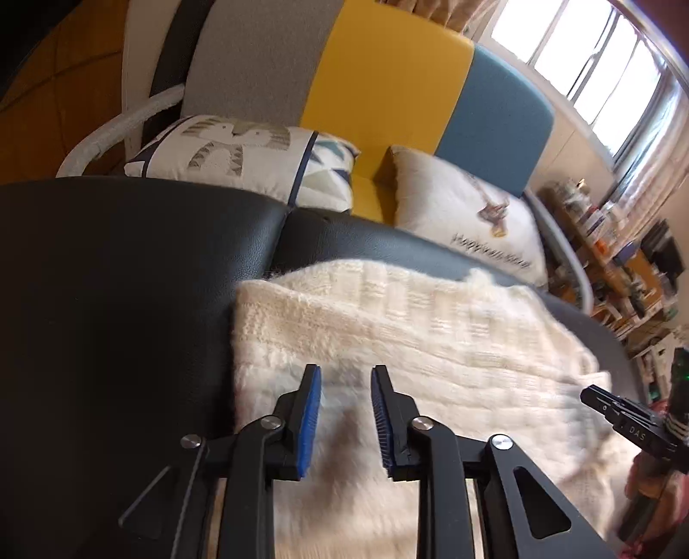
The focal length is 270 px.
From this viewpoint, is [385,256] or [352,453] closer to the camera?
[352,453]

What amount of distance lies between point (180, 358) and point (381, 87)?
732 millimetres

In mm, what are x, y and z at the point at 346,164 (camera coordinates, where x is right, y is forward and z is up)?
(5, 546, 310)

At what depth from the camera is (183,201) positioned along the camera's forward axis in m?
0.207

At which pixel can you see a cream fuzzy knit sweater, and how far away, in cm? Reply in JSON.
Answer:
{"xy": [409, 335], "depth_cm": 17.3}

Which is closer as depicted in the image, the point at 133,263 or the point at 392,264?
the point at 133,263

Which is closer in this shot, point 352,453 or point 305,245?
point 352,453

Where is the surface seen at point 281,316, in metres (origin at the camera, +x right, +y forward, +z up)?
(-0.035, 0.145, -0.009)

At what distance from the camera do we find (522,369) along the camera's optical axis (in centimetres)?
19.4

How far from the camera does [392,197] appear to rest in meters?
0.686

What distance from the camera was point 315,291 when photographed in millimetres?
170

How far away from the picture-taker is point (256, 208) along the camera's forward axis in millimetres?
231

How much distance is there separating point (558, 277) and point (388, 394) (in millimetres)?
843

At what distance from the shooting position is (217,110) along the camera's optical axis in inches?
20.80

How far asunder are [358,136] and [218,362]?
692mm

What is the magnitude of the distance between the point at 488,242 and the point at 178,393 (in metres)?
0.667

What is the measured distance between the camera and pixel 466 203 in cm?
56.3

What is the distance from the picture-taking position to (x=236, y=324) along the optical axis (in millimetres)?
141
